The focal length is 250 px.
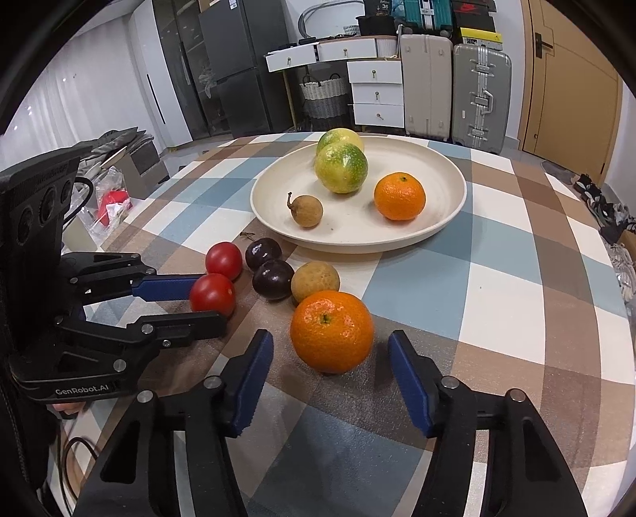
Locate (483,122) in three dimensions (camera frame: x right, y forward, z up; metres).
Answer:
(1.051, 1.169, 1.040)

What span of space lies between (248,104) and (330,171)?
2414 millimetres

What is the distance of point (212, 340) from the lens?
0.562ft

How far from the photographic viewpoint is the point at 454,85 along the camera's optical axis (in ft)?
3.592

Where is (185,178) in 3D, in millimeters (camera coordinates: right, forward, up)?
(-300, 415, 200)

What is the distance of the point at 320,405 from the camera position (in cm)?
13.3

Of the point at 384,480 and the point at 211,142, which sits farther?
the point at 211,142

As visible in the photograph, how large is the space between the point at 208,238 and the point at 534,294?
33.8 cm

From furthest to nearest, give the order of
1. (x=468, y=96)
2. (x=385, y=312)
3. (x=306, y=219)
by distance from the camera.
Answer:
(x=468, y=96) > (x=306, y=219) > (x=385, y=312)

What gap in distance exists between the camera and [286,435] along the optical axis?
12.2 cm

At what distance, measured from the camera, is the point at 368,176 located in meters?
0.280

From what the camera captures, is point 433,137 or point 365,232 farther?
point 433,137

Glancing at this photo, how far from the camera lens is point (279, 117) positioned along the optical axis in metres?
1.991

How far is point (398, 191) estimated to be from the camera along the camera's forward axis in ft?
0.642

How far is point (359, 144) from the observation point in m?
0.271

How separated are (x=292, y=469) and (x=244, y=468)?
3.1cm

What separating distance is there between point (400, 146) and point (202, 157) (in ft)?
1.521
